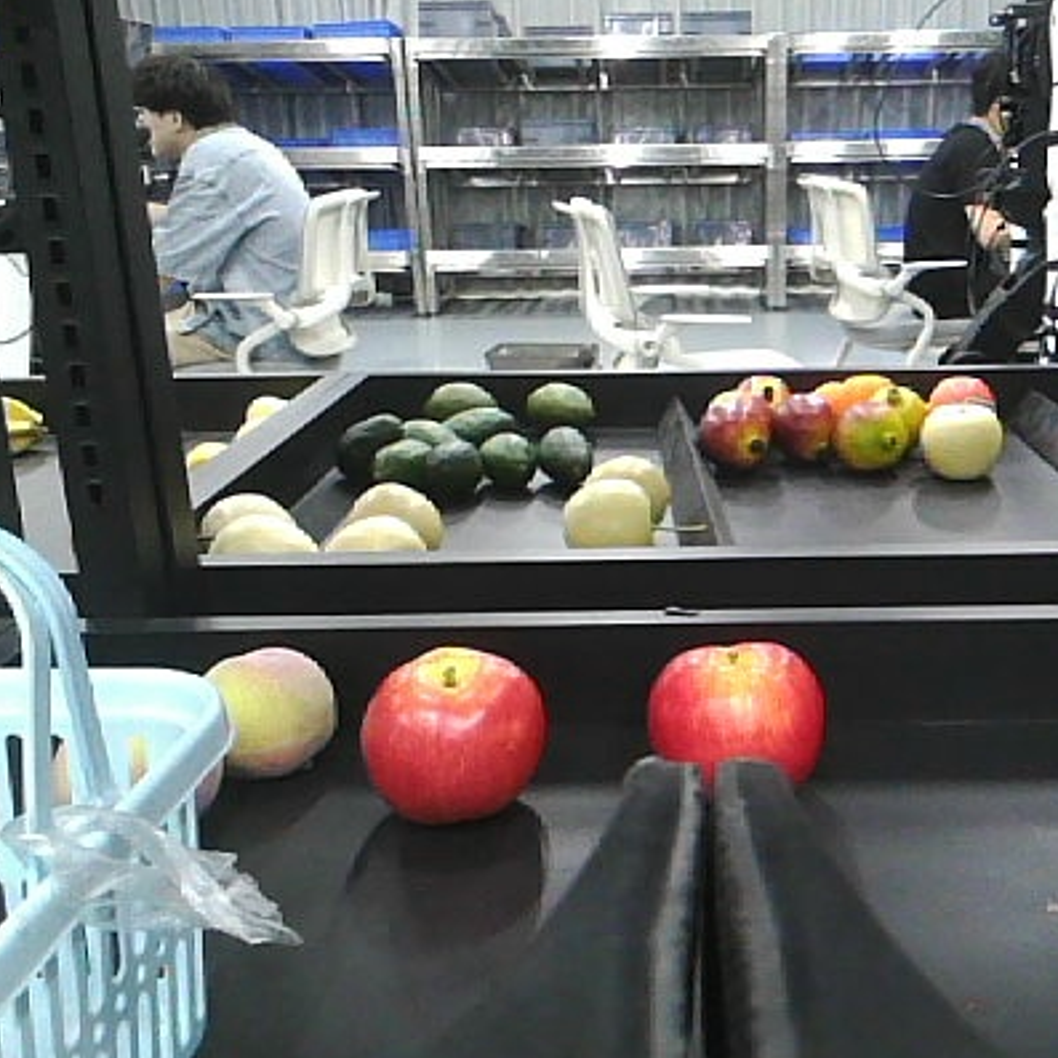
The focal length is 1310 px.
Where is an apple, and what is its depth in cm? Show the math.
Pixel: (457, 723)
Opposite edges: (361, 735), (544, 735)
Apparent size = 544 - 361 = 183 px
Physical size ≈ 9.6 cm
Distance from the camera = focal length · physical size / apparent size = 1310 · 9.6 / 183 = 68.7 cm
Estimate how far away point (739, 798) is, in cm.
10.7
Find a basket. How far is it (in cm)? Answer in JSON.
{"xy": [25, 1030], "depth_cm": 38.9}
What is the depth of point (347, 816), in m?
0.72
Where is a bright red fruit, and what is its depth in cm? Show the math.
Pixel: (723, 702)
Opposite edges: (648, 712), (824, 712)
Apparent size = 824 - 648 = 176 px
Physical size ≈ 9.6 cm
Distance from the camera = focal length · physical size / apparent size = 1310 · 9.6 / 176 = 71.5 cm
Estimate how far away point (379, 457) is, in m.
1.30
